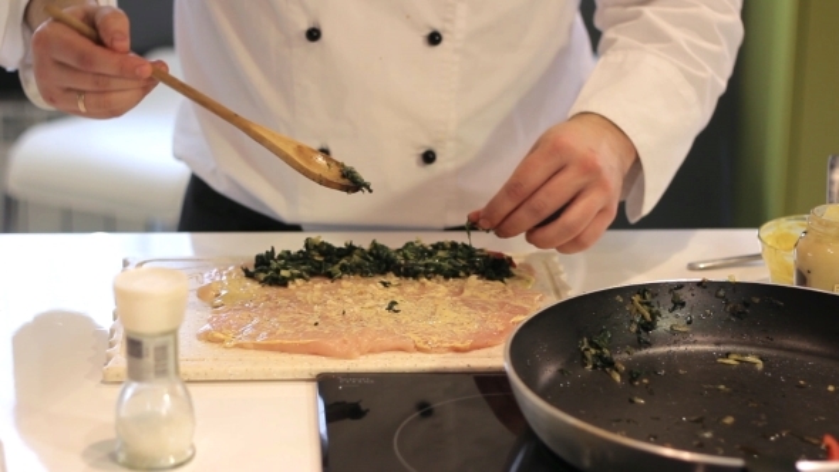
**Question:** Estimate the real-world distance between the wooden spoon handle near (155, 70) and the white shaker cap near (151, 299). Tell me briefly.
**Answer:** roughly 0.34 m

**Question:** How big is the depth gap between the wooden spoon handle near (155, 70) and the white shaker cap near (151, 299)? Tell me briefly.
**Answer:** 0.29 m behind.

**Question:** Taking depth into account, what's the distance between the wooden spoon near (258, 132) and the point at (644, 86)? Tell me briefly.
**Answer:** Approximately 0.36 m.

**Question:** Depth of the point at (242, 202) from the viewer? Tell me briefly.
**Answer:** About 1.48 m from the camera.

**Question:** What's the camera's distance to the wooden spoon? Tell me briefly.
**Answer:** Looks like 1.22 m.

